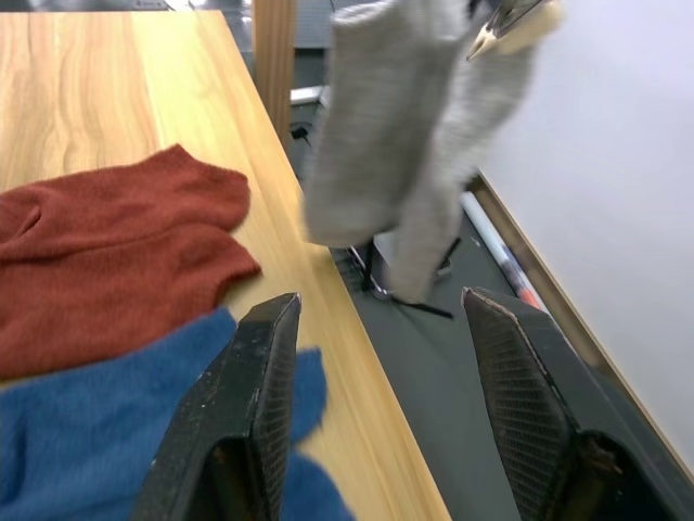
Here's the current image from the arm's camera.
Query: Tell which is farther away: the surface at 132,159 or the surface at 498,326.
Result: surface at 132,159
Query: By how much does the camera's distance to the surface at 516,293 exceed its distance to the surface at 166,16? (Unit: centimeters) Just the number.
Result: 65
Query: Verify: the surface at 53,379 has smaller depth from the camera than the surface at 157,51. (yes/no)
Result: Yes.
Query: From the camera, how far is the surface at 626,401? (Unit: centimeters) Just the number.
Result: 6
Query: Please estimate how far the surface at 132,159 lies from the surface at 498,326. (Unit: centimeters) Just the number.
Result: 36
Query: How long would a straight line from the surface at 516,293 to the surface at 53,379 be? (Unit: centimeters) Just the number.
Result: 113
